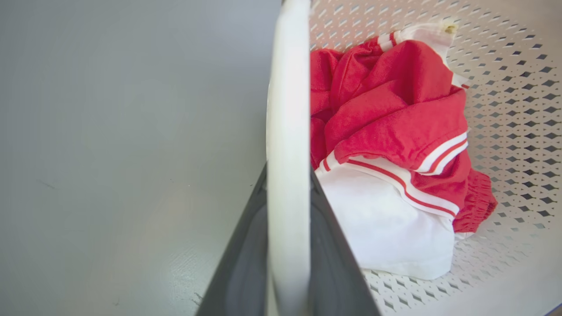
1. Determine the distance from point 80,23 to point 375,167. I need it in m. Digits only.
0.38
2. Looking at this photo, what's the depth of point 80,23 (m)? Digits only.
0.26
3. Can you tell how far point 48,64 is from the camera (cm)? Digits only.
25
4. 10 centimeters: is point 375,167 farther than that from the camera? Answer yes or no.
yes
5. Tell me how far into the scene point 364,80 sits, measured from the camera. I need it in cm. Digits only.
18
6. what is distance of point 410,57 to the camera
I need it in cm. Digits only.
16
